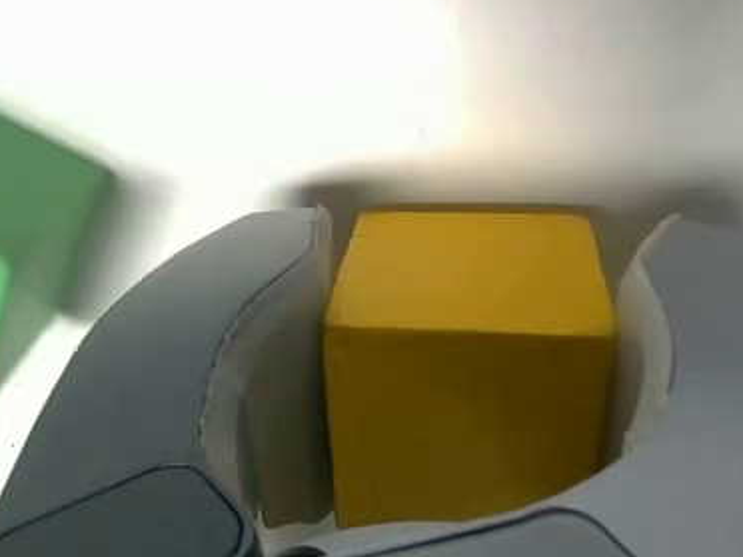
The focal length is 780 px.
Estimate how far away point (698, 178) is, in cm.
13.7
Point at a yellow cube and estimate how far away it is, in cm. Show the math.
Position in the image: (468, 322)
Endpoints: (327, 372), (614, 353)
Size in the image = √((614 - 327)² + (372 - 353)²) = 288 px
Actual size ≈ 3.9 cm
Distance from the camera = focal length × actual size / size in the image = 780 × 3.9 / 288 = 10.6 cm
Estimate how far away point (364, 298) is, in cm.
11.4
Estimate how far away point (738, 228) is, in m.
0.140
